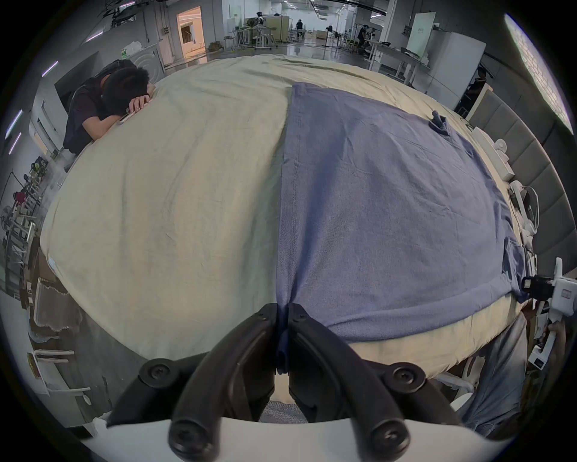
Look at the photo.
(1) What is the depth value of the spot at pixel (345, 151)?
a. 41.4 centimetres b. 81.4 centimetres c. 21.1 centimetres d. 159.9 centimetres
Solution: c.
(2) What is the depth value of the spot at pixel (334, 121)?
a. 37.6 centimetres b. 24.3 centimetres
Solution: b.
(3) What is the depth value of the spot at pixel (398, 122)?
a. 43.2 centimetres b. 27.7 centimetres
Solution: b.
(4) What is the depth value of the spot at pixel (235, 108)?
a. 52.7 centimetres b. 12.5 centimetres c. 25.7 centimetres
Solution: c.
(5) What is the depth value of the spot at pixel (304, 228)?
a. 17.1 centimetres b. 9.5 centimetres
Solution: a.
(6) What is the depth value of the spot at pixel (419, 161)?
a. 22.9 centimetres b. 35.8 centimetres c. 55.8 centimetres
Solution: a.
